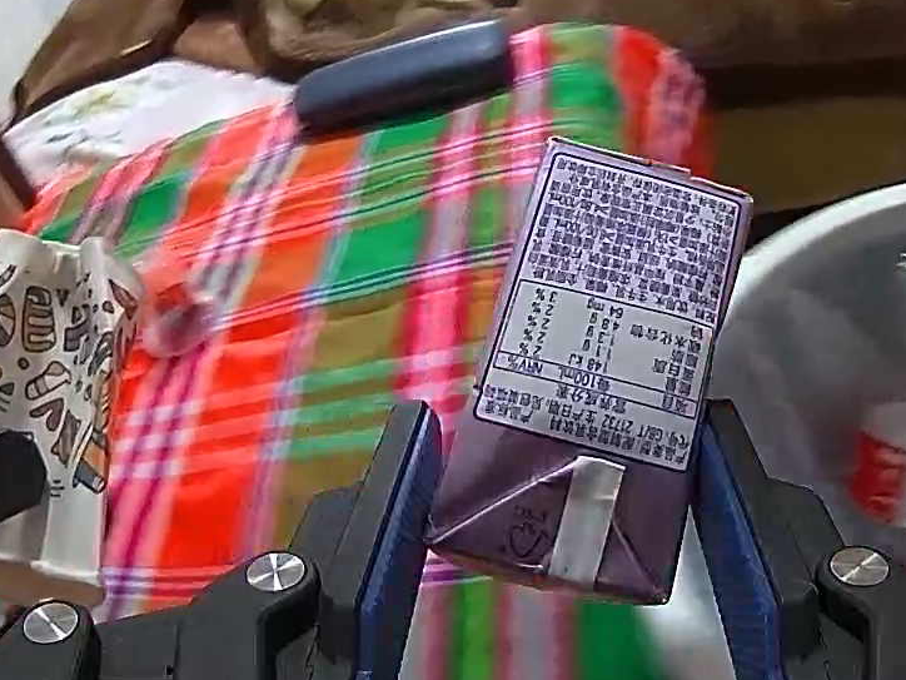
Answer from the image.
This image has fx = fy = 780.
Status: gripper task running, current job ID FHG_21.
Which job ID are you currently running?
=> FHG_21
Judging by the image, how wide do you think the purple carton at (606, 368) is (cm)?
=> ~3.2 cm
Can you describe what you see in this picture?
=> A gripper holds a purple drink carton with printed labelling over a brightly striped cloth, with a patterned white item on the left and a white rounded container on the right.
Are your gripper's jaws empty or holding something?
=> Holding something
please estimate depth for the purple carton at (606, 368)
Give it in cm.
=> ~11.0 cm
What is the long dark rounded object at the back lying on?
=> It is lying on the colourful striped cloth.
